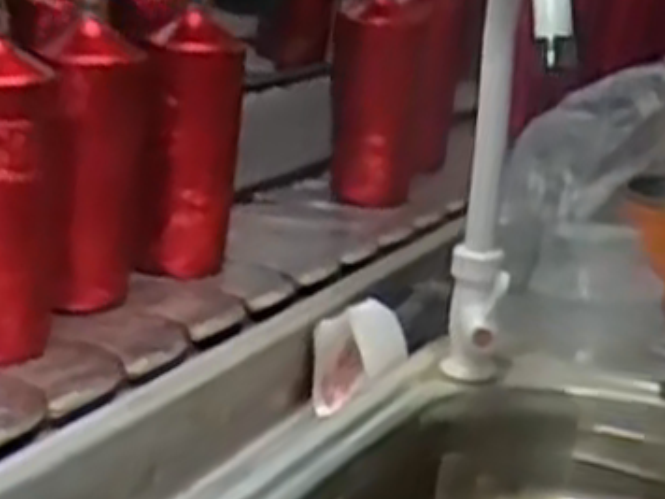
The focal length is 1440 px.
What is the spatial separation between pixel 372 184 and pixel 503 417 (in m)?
0.418

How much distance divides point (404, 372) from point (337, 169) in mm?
374

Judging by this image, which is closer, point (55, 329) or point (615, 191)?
point (55, 329)

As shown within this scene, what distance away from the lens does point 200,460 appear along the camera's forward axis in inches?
34.93

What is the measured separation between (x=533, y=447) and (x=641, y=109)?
348 millimetres

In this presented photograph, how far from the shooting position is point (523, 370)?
0.983 meters

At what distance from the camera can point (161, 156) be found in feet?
3.416

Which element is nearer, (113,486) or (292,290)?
(113,486)

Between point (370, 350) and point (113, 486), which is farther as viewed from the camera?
point (370, 350)

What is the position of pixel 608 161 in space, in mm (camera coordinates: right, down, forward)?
(227, -72, 1178)

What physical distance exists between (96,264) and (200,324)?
8.3 centimetres

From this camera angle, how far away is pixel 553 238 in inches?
40.28

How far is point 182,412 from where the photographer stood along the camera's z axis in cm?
85.7

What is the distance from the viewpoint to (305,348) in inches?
38.21

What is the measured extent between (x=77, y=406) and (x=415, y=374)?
27.9 centimetres

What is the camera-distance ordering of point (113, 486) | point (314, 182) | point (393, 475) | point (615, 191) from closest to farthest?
point (113, 486)
point (393, 475)
point (615, 191)
point (314, 182)

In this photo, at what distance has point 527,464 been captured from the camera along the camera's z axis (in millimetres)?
1001

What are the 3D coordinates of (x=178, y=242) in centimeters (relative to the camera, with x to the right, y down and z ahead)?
(-11.5, -0.6, 108.8)

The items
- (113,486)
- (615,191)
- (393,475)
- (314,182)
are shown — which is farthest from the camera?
(314,182)

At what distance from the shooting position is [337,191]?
1.365m

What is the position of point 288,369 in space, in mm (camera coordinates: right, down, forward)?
(-29, 80, 963)

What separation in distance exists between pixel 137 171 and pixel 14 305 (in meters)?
0.162

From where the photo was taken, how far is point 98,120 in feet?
3.138
